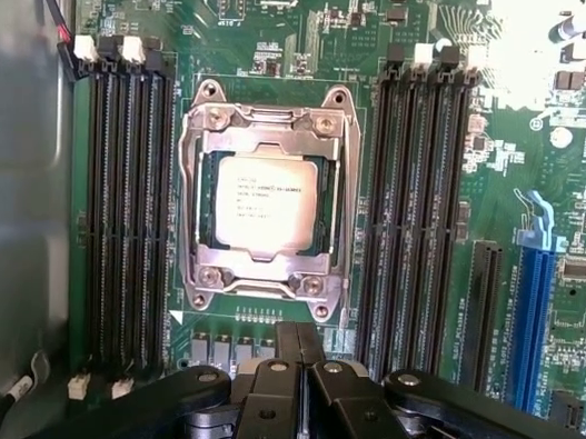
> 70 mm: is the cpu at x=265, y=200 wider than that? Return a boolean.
False
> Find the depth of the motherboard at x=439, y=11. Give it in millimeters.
Around 181 mm
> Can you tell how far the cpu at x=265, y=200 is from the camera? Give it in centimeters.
Around 18.8 cm
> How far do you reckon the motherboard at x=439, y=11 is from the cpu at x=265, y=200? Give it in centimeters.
Around 10.8 cm
